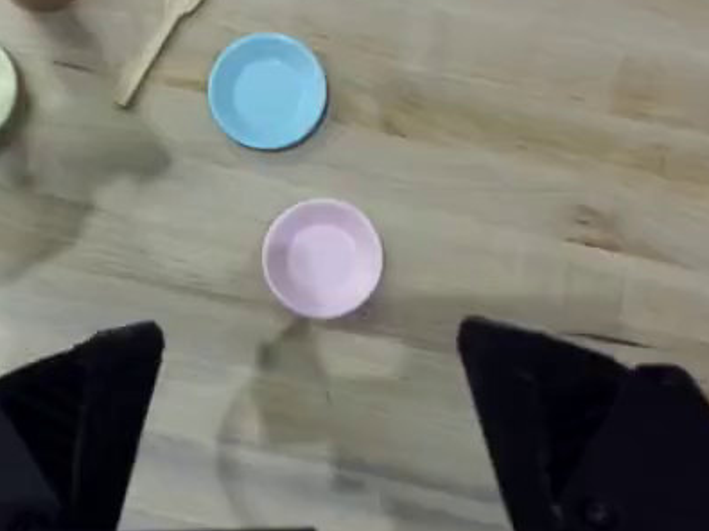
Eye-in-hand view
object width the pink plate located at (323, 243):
78 mm.
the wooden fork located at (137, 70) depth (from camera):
445 mm.
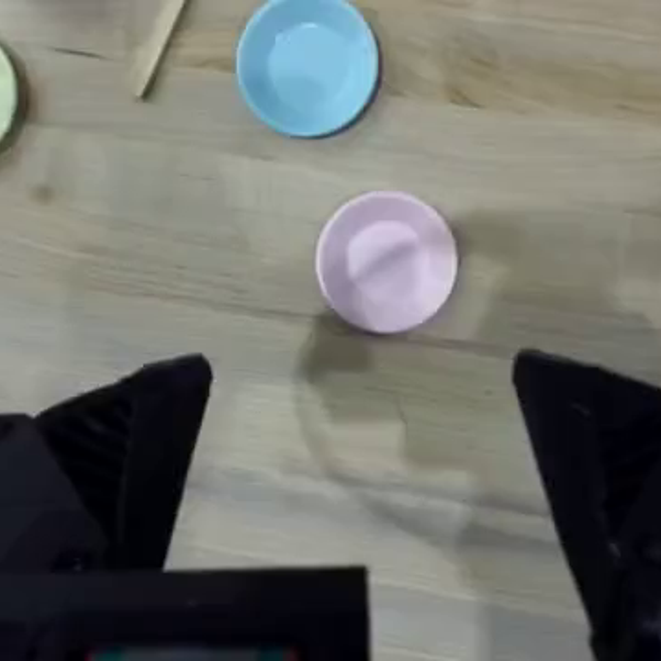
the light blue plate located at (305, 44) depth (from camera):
372 mm.
